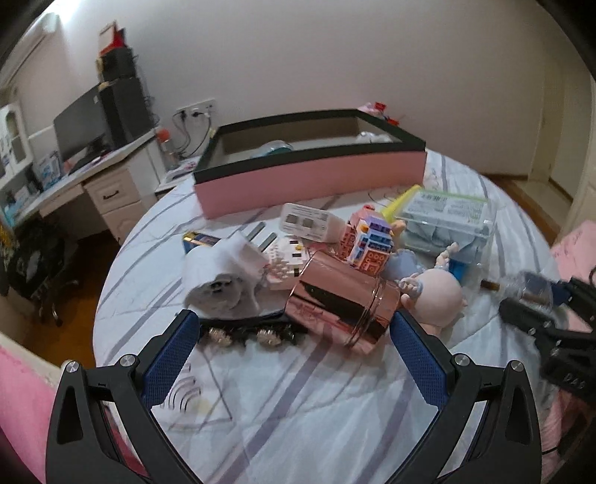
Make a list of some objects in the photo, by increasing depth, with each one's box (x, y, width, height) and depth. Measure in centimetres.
1. rose gold metallic cylinder: [285, 251, 115, 103]; 10.5 cm
2. pink doll: [398, 243, 69, 93]; 11.2 cm
3. white cloth roll: [183, 246, 60, 70]; 12.4 cm
4. black hair clip: [200, 310, 107, 37]; 13.2 cm
5. colorful toy building: [338, 205, 56, 71]; 13.3 cm
6. clear plastic box: [394, 189, 102, 78]; 15.1 cm
7. pink box: [194, 110, 232, 109]; 22.7 cm

